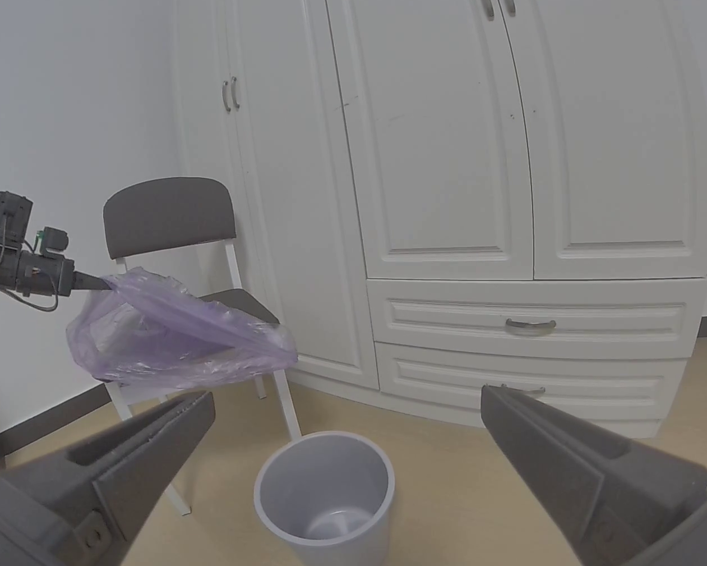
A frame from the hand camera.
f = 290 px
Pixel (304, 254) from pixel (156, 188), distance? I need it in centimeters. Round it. about 48 centimeters
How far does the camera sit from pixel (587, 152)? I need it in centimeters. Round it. about 43 centimeters
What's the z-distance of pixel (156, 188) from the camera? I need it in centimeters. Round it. about 70 centimeters
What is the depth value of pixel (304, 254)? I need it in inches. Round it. about 33 inches
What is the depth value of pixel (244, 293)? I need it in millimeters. about 806 millimeters
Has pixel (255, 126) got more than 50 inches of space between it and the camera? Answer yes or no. no
